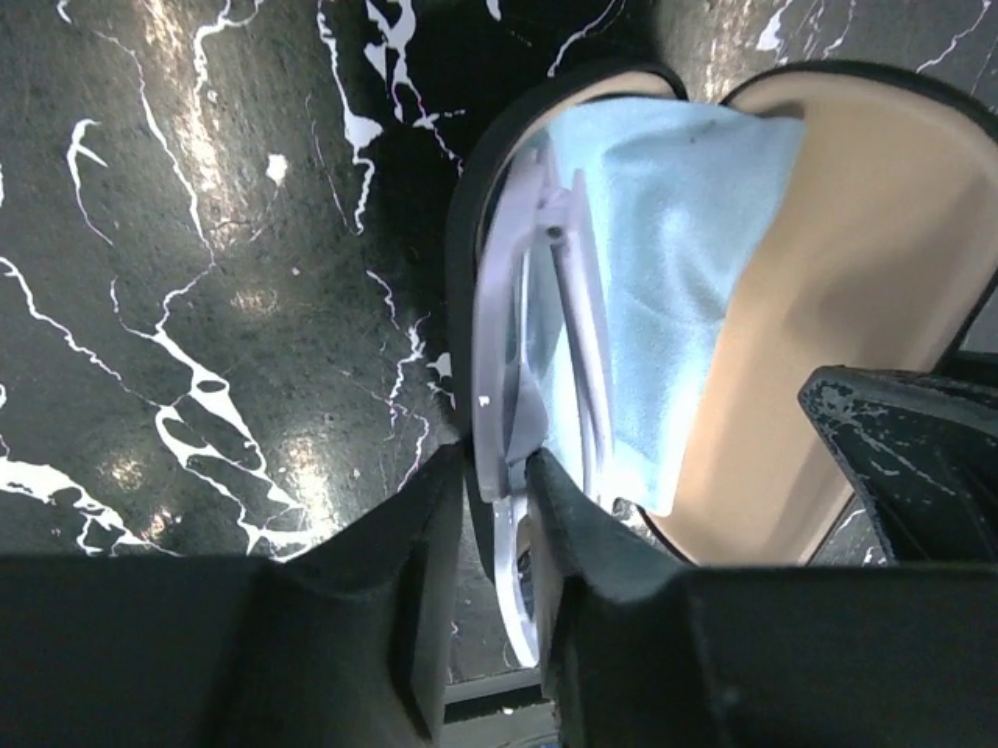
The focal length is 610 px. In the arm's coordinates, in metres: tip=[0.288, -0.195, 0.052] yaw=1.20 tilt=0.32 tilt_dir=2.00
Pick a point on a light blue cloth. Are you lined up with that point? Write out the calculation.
Light blue cloth: at (688, 179)
Spot straight below the gripper: (493, 458)
Error right in the image ≈ 0.041 m
Error up in the image ≈ 0.064 m
Image right, in the arm's axes = (cos(yaw), sin(yaw)) = (cos(1.20), sin(1.20)) = (0.362, 0.932)
Image up, in the arm's axes = (-sin(yaw), cos(yaw)) = (-0.932, 0.362)
Move = error right × image right + error up × image up = 0.041 × (0.362, 0.932) + 0.064 × (-0.932, 0.362) = (-0.045, 0.061) m
Target = tip + move = (0.288, -0.195) + (-0.045, 0.061) = (0.243, -0.134) m
Length of the move = √((-0.045)² + 0.061²) = 0.076 m
Lined up (within 0.02 m)? 0.076 ≥ 0.02, so no
